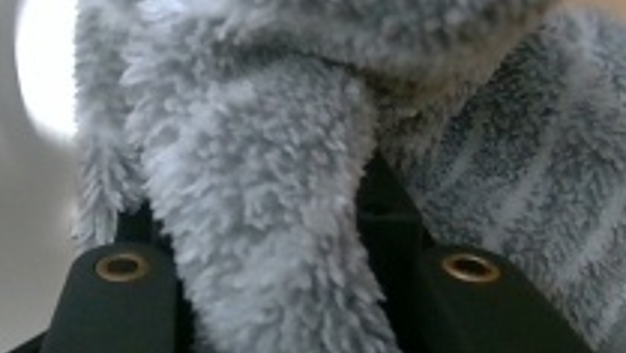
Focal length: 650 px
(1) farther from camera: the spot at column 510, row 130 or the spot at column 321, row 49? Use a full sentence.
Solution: Depth comparison of the spot at column 510, row 130 and the spot at column 321, row 49: the farther is the spot at column 510, row 130.
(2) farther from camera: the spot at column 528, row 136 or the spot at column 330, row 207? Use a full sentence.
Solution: Depth comparison of the spot at column 528, row 136 and the spot at column 330, row 207: the farther is the spot at column 528, row 136.
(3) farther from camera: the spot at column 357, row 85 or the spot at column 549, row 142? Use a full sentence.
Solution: Depth comparison of the spot at column 357, row 85 and the spot at column 549, row 142: the farther is the spot at column 549, row 142.
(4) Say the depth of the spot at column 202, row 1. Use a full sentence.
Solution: The depth of the spot at column 202, row 1 is 7.7 cm.
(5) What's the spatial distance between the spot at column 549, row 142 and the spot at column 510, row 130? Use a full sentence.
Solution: The vector from the spot at column 549, row 142 to the spot at column 510, row 130 has a length of 0.7 cm.
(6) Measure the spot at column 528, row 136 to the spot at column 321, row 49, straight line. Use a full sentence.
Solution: The 3D distance between the spot at column 528, row 136 and the spot at column 321, row 49 comes to 6.5 cm.
